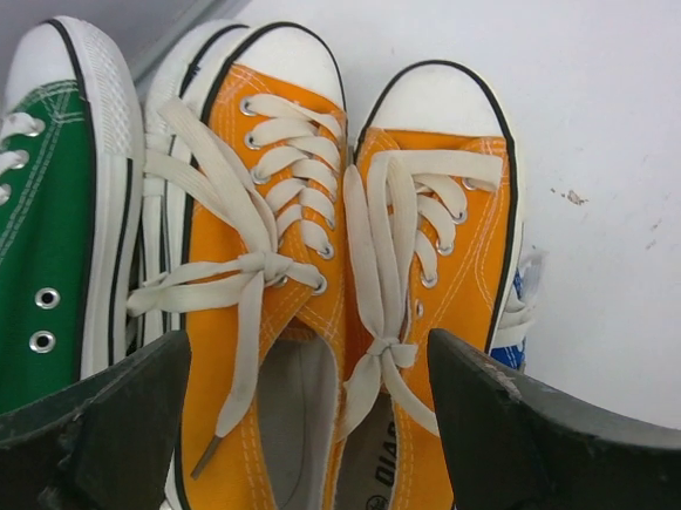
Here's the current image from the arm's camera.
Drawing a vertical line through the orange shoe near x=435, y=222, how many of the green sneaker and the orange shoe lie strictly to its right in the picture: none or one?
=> none
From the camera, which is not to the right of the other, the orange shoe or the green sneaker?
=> the green sneaker
